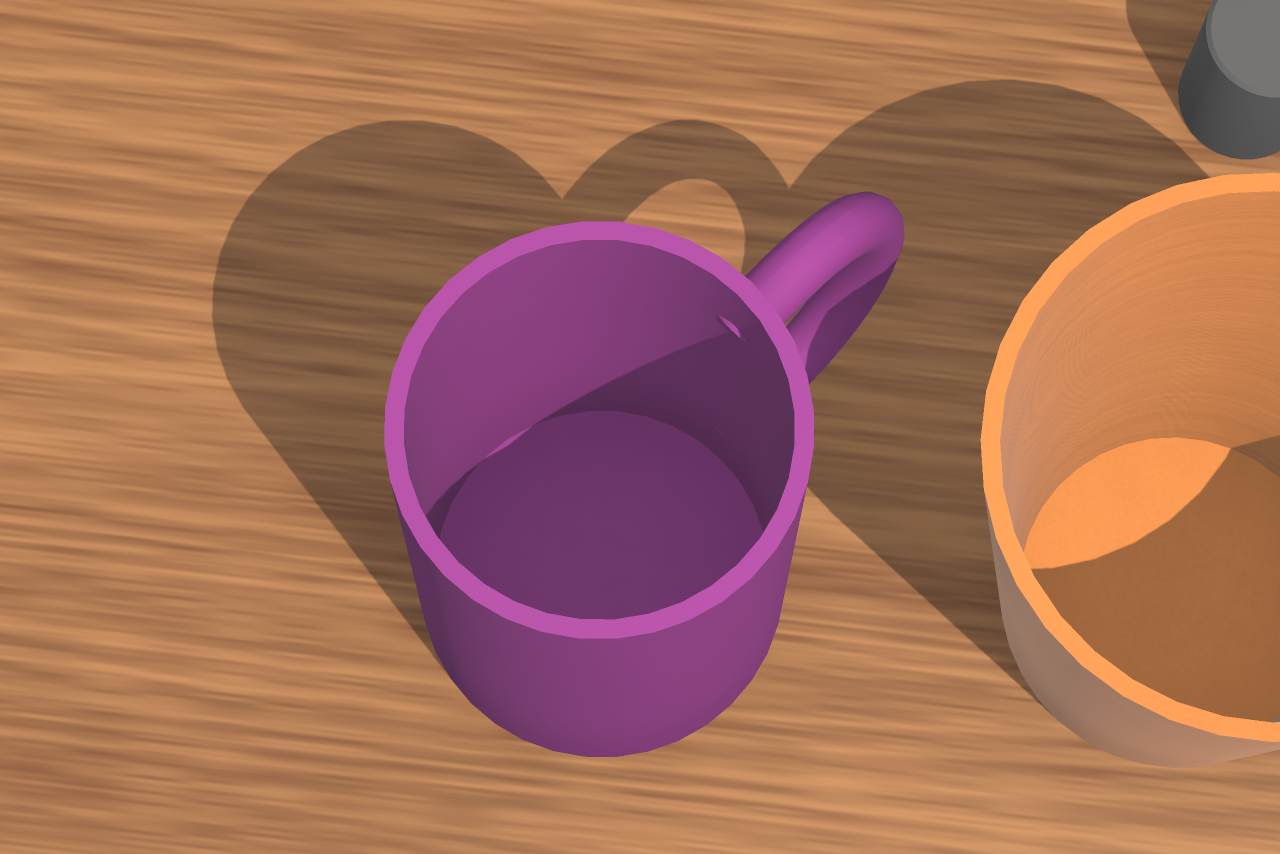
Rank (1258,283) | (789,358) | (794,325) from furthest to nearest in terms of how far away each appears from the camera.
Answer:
(794,325) → (1258,283) → (789,358)

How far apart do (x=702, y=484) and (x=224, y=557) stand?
0.088m

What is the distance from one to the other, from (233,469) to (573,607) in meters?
0.068

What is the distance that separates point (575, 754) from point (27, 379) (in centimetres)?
12.2

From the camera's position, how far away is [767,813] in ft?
2.338

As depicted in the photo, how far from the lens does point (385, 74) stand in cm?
74.5

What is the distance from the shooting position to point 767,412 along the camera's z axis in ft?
2.145

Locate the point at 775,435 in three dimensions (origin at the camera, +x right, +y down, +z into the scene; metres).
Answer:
(0.022, 0.001, 0.654)

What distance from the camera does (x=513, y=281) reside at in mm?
630

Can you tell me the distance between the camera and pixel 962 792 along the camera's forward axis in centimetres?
71.4

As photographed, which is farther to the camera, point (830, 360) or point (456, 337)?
point (830, 360)

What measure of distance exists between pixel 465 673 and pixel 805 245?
0.345 feet

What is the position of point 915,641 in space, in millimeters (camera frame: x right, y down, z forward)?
(50, 39, 720)

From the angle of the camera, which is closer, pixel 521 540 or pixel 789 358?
pixel 789 358

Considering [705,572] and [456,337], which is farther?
[705,572]

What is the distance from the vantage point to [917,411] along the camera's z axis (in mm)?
730

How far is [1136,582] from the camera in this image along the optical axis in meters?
0.719

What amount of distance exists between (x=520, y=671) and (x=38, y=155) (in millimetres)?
161

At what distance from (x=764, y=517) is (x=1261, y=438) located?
0.297 ft

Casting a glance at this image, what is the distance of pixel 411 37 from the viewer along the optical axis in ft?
2.451

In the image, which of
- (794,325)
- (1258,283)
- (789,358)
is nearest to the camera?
(789,358)

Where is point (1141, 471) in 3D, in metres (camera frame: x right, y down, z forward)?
(0.091, 0.008, 0.724)

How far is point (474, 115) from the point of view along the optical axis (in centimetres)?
74.3
